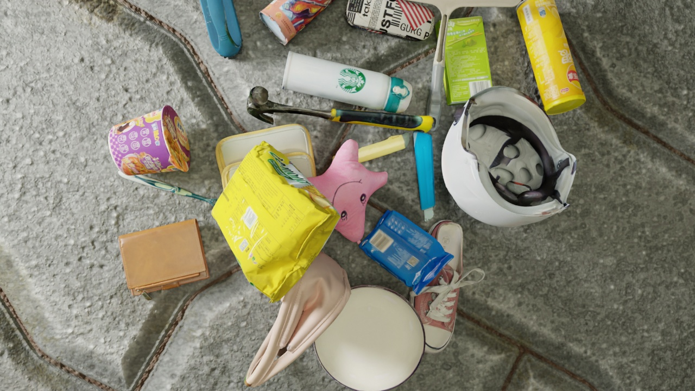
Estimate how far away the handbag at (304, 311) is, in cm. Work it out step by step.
Opposite edges: (342, 267), (246, 386)
Actual size across the line of sight ≈ 24.4 cm
Size in pixels = √((342 − 246)² + (386 − 267)²) = 153 px
Focal length ≈ 500 px
Distance = focal length × actual size / size in pixels = 500 × 24.4 / 153 = 79.7 cm
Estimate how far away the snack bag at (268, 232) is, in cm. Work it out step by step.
Opposite edges: (229, 179), (312, 262)
Actual size across the line of sight ≈ 17.4 cm
Size in pixels = √((312 − 229)² + (262 − 179)²) = 117 px
Distance = focal length × actual size / size in pixels = 500 × 17.4 / 117 = 74.4 cm
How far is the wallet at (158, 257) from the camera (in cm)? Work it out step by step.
Opposite edges: (123, 267), (203, 248)
Actual size across the line of sight ≈ 13.9 cm
Size in pixels = √((203 − 123)² + (267 − 248)²) = 82 px
Distance = focal length × actual size / size in pixels = 500 × 13.9 / 82 = 84.8 cm
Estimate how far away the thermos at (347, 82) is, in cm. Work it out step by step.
Opposite edges: (284, 70), (411, 99)
Actual size across the line of sight ≈ 22.8 cm
Size in pixels = √((411 − 284)² + (99 − 70)²) = 130 px
Distance = focal length × actual size / size in pixels = 500 × 22.8 / 130 = 87.7 cm
